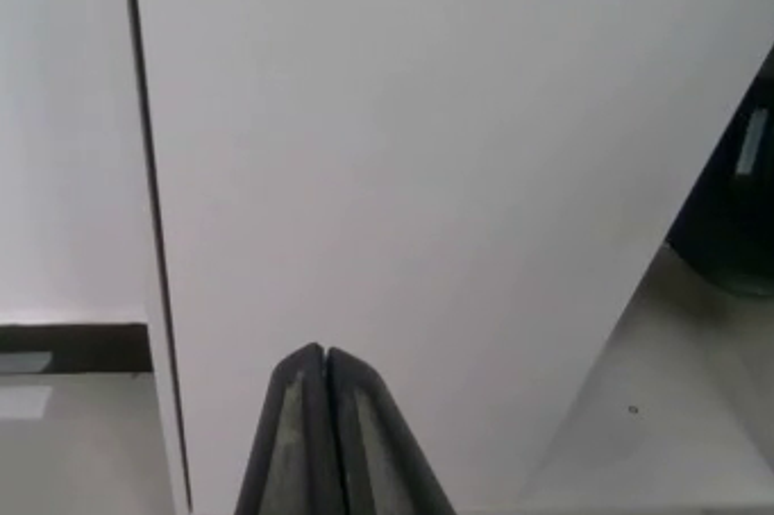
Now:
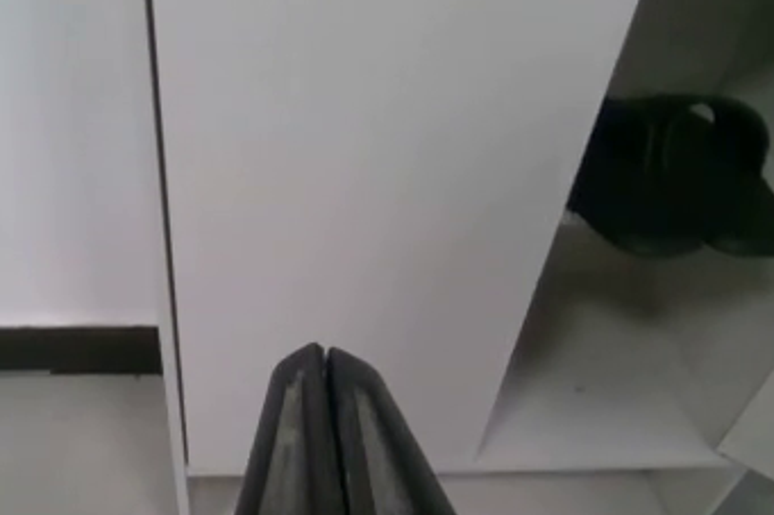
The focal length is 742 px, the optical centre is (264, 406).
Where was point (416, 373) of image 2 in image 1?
[463, 414]
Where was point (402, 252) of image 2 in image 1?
[458, 290]
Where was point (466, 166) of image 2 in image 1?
[541, 196]
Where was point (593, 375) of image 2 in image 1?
[650, 396]
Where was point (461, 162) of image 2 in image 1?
[536, 191]
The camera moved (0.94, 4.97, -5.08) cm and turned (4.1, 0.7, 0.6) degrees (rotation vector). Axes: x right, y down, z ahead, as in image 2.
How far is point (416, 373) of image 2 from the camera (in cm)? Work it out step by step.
Same point in image 1: (463, 414)
Lens distortion: small
With the camera's turn undone = (463, 414) rotated by (-4.1, -0.7, -0.6) degrees = (454, 465)
Shift in y = 465 - 373 = 92 px
Pixels from centre = 465 - 406 = 59 px
Depth = (focal length * move down - pixels from centre * move ahead) / shift = (742 * 4.97 - 59 * (-5.08)) / 92 = (3687.74 - (-299.72)) / 92 = 3987.46 / 92 = 43.3 cm
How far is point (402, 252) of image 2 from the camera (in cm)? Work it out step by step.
Same point in image 1: (458, 290)
Lens distortion: small
With the camera's turn undone = (458, 290) rotated by (-4.1, -0.7, -0.6) degrees = (446, 342)
Shift in y = 342 - 252 = 90 px
Pixels from centre = 342 - 406 = -64 px
Depth = (focal length * move down - pixels from centre * move ahead) / shift = (742 * 4.97 - (-64) * (-5.08)) / 90 = (3687.74 - 325.12) / 90 = 3362.62 / 90 = 37.4 cm
